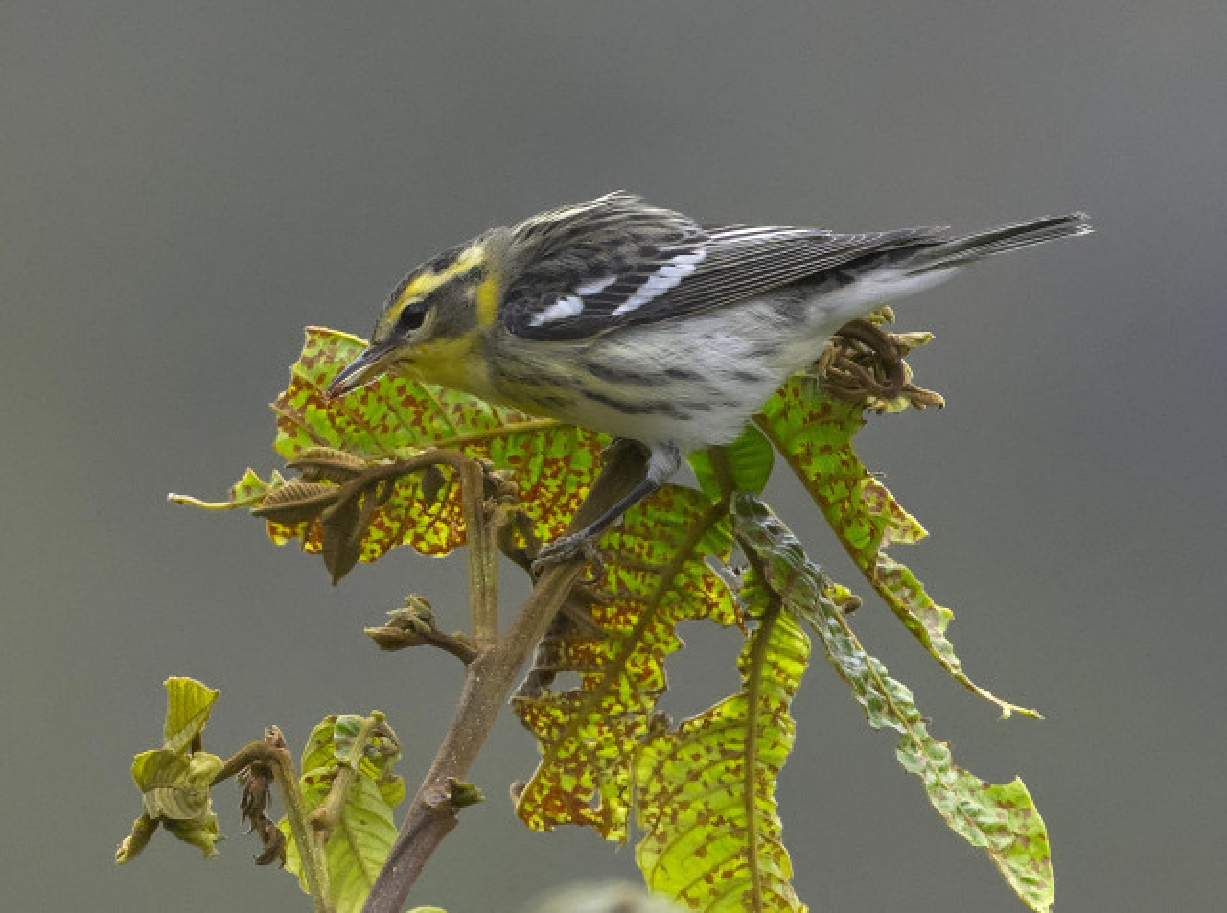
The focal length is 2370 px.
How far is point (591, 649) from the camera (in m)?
0.30
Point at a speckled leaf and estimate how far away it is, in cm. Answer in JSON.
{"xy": [405, 436], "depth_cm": 31.6}
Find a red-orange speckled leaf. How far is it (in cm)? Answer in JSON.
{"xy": [622, 658], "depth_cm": 29.9}
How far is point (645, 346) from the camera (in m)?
0.41
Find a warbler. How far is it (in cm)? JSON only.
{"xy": [650, 319], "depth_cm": 41.5}
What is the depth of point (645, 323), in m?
0.41
